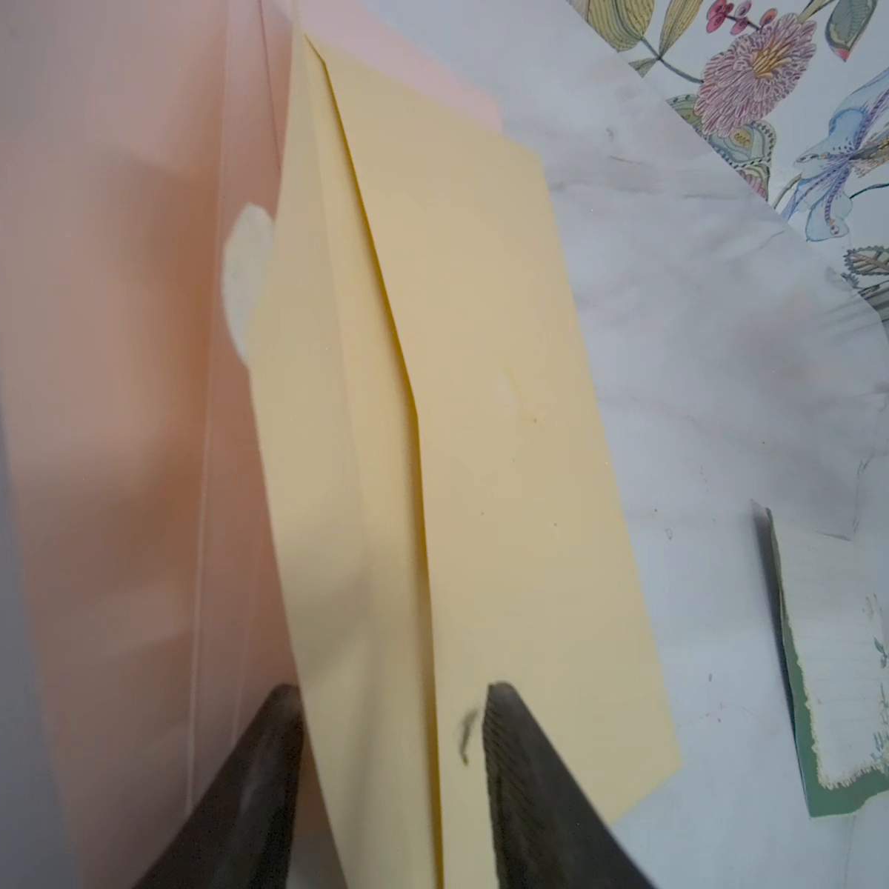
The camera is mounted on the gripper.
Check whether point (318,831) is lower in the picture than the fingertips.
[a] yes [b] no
[a] yes
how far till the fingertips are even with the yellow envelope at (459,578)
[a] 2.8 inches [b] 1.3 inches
[b] 1.3 inches
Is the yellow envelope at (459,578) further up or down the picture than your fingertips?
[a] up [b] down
[a] up
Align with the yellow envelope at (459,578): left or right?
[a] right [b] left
[a] right
